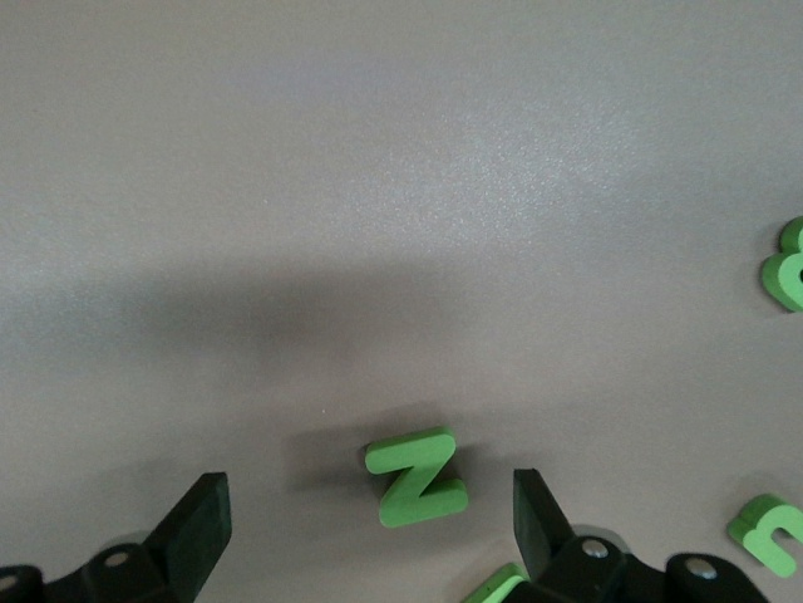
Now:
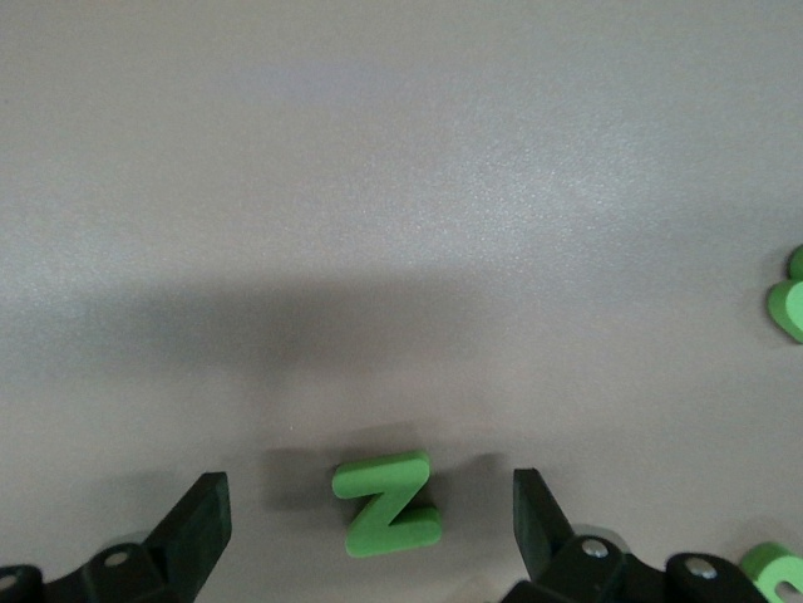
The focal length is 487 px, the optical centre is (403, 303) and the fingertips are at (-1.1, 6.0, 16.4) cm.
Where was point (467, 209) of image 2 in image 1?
[481, 198]
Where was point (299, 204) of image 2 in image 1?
[322, 199]
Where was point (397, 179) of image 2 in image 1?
[414, 171]
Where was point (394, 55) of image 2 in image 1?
[407, 53]
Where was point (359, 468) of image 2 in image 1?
[389, 445]
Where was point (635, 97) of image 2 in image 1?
[636, 86]
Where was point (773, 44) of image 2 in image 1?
[764, 32]
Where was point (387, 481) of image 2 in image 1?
[415, 456]
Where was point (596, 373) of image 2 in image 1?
[605, 347]
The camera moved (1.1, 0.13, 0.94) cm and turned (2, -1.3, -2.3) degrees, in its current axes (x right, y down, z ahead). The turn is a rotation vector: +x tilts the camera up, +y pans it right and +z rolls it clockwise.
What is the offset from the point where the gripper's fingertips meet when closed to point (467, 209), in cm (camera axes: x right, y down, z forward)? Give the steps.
Match in image 1: (481, 198)
Lens distortion: small
Without the rotation = (481, 198) rotated by (-2, 1.3, 2.3) degrees = (496, 219)
Shift in x = 496 - 467 = 29 px
Pixels from centre = 496 - 403 = 93 px
Depth = (focal length * move right - pixels from centre * move ahead) / shift = (487 * 1.1 - 93 * 0.94) / 29 = (535.7 - 87.42) / 29 = 448.28 / 29 = 15.5 cm
Right of the camera = (x - centre x) * depth / focal length = (467 - 403) * 15.5 / 487 = 2.0 cm
Down from the camera = (y - centre y) * depth / focal length = (209 - 303) * 15.5 / 487 = -3.0 cm
Offset = (right, down, depth) - fingertips = (2.0, -3.0, 15.5) - (-1.1, 6.0, 16.4) = (3.1, -9.0, -0.9) cm
Between the fingers? no
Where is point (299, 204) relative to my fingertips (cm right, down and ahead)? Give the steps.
Match in image 1: (322, 199)
Lens distortion: small
Without the rotation = (322, 199) rotated by (-2, 1.3, 2.3) degrees = (338, 214)
Shift in x = 338 - 299 = 39 px
Pixels from centre = 338 - 403 = -65 px
Depth = (focal length * move right - pixels from centre * move ahead) / shift = (487 * 1.1 - (-65) * 0.94) / 39 = (535.7 - (-61.1)) / 39 = 596.8 / 39 = 15.3 cm
Right of the camera = (x - centre x) * depth / focal length = (299 - 403) * 15.3 / 487 = -3.3 cm
Down from the camera = (y - centre y) * depth / focal length = (204 - 303) * 15.3 / 487 = -3.1 cm
Offset = (right, down, depth) - fingertips = (-3.3, -3.1, 15.3) - (-1.1, 6.0, 16.4) = (-2.2, -9.1, -1.1) cm
Between the fingers? no
